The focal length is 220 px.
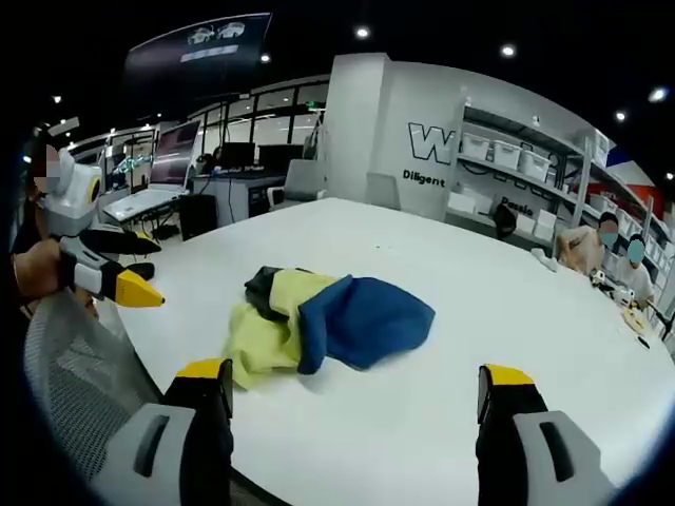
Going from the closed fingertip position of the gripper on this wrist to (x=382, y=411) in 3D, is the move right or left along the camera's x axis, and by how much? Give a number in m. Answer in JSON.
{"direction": "right", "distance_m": 0.023}

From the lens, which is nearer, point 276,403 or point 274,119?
point 276,403

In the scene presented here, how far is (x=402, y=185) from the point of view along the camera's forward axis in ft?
8.60

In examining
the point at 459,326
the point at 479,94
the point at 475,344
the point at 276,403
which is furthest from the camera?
the point at 479,94

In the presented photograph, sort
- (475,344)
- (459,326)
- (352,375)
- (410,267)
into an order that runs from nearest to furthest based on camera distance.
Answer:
(352,375), (475,344), (459,326), (410,267)

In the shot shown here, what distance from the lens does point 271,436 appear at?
0.512ft

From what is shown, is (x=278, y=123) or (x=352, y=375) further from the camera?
(x=278, y=123)

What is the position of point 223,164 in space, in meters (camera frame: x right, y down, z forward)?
(-1.629, -1.270, 2.304)

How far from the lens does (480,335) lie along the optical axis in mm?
324

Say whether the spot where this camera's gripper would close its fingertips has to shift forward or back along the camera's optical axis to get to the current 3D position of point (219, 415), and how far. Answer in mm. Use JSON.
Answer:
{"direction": "back", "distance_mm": 67}

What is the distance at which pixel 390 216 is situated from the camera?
1.01 meters

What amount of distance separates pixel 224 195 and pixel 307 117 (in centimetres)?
207.6

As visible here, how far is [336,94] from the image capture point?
86.39 inches

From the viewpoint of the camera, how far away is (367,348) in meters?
0.27

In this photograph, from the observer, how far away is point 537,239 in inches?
66.22

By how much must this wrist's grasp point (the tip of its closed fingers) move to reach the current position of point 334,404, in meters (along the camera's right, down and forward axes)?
(-0.028, 0.095, 0.077)

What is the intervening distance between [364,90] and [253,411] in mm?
2963

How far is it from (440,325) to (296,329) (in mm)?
238

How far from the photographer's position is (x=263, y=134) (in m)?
3.45

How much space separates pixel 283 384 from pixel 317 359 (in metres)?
0.05

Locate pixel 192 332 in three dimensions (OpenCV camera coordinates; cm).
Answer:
(-22.8, 9.9, 25.1)

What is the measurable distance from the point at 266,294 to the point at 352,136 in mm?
2571

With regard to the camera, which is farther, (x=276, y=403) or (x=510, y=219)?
(x=510, y=219)

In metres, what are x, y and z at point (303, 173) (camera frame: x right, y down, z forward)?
(-0.524, -1.010, 2.295)

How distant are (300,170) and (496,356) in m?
2.47

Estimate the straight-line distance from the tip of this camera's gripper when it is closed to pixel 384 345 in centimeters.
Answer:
15.4

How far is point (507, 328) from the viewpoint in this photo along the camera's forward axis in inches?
13.51
